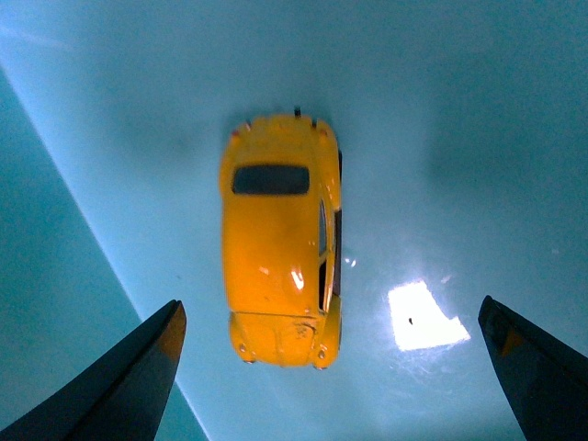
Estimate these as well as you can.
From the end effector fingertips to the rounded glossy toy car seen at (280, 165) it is 5 cm.
